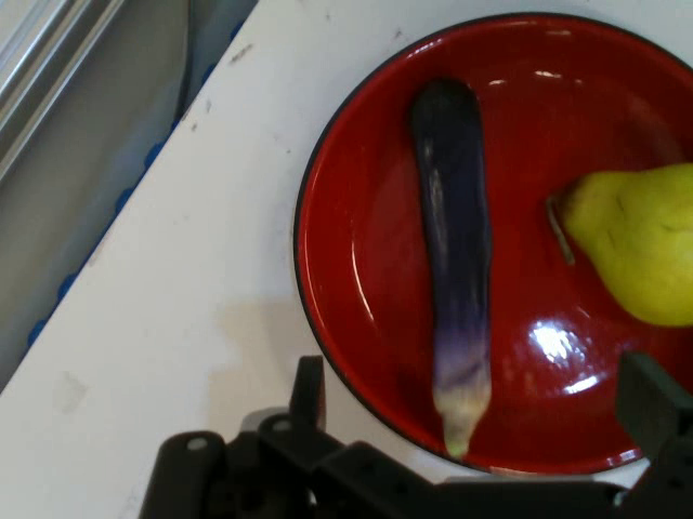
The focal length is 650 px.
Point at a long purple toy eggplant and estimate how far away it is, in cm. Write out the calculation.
Pixel: (455, 217)
Opposite edges: (442, 79), (472, 434)
Size in pixels = √((472 − 442)² + (434 − 79)²) = 356 px
Actual size ≈ 19.2 cm
Distance = focal length × actual size / size in pixels = 650 × 19.2 / 356 = 35.1 cm
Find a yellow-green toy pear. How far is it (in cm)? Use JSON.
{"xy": [638, 243], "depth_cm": 30.8}
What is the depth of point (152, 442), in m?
0.388
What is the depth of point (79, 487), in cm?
39.0
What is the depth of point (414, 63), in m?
0.363
